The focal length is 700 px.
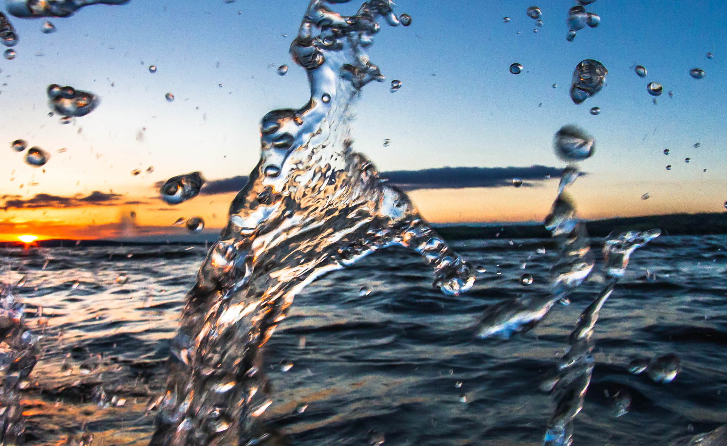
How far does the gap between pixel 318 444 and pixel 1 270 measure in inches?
297

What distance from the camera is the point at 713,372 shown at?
3.91m

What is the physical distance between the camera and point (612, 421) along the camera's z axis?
3.16 metres

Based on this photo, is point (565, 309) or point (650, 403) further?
point (565, 309)

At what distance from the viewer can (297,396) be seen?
3477mm

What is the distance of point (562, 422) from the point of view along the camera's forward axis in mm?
2850

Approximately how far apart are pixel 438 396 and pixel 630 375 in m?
1.09

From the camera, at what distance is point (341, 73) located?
110 inches

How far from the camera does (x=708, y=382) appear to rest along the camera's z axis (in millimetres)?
3730

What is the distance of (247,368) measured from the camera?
2.50 m

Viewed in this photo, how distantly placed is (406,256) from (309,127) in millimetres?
9066

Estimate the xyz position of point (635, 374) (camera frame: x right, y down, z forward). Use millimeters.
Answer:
(1405, 795, 3807)

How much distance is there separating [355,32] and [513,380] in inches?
76.7

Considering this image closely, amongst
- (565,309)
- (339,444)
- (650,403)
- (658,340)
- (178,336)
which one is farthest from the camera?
(565,309)

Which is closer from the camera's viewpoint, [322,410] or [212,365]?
[212,365]

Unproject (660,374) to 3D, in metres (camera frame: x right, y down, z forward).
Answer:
(1.54, 0.79, 3.84)

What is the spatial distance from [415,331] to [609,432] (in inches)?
82.7

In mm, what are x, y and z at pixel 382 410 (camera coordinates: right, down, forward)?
(72, 854, 3209)

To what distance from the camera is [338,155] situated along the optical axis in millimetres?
2874

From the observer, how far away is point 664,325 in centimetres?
505

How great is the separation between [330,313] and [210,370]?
346 cm

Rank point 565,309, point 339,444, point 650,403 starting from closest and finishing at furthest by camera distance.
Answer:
1. point 339,444
2. point 650,403
3. point 565,309

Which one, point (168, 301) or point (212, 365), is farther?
point (168, 301)
